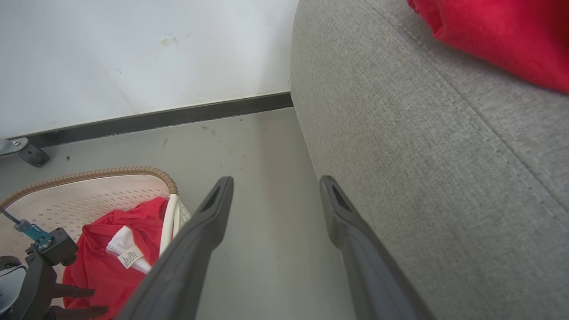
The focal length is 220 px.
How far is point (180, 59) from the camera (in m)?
0.449
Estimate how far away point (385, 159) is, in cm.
15.0
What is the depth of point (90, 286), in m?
0.342
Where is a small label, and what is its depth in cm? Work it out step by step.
Pixel: (131, 254)
Edge pixels: (121, 263), (139, 249)
Apparent size = √((139 − 121)² + (263 − 249)²) = 23 px
Real size ≈ 3.6 cm
Depth = focal length × real size / apparent size = 220 × 3.6 / 23 = 34.4 cm
